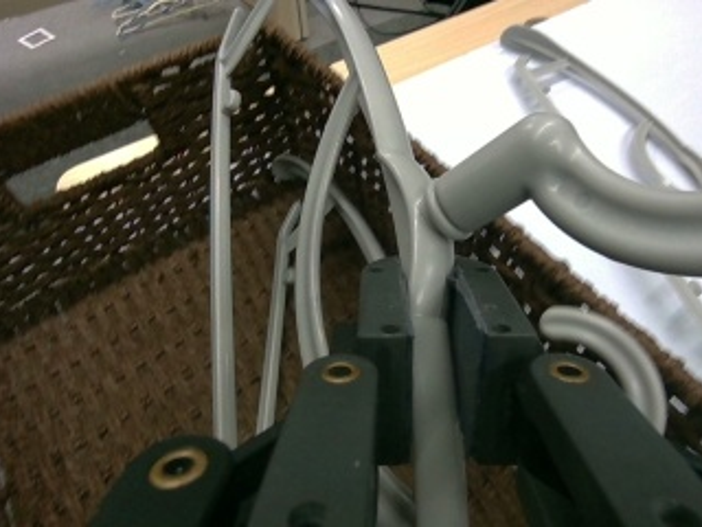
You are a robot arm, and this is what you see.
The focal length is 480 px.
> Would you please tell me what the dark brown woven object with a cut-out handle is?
It is a basket.
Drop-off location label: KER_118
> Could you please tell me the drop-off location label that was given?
The drop-off location label is KER_118.
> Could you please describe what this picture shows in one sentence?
A dark gripper is holding a grey plastic clothes hanger over a brown woven basket, with more grey hangers nearby and a white surface with a wooden edge on the right.
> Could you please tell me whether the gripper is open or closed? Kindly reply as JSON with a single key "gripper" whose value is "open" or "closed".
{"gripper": "closed"}
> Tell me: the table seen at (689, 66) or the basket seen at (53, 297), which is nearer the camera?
basket
